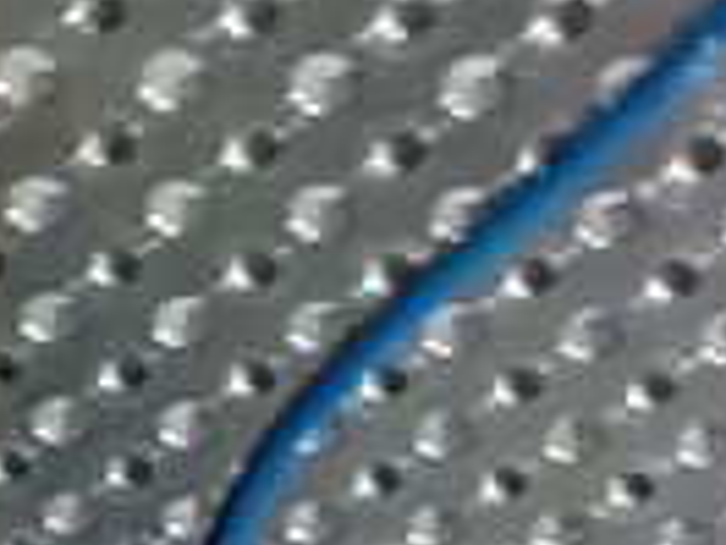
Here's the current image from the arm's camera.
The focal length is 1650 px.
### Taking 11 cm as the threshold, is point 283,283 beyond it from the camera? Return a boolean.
True

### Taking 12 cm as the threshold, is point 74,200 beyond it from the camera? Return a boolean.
True

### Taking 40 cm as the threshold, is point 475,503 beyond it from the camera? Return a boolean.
False

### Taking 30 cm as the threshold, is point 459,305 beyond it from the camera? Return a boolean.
False

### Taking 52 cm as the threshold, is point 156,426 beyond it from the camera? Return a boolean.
False

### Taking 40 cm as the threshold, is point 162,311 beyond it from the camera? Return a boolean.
False

